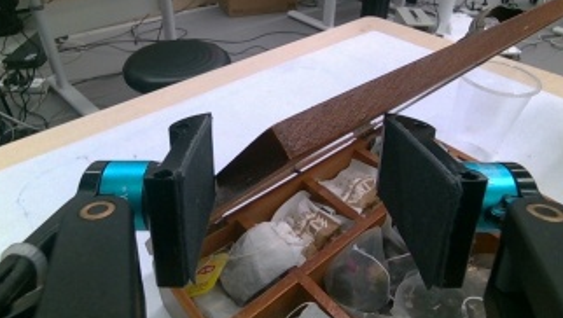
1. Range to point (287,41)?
~2.269 metres
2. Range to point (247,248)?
~0.247 metres
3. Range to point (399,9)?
~2.441 metres
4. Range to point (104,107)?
~1.672 metres
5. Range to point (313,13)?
~2.634 metres
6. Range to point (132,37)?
~2.302 metres
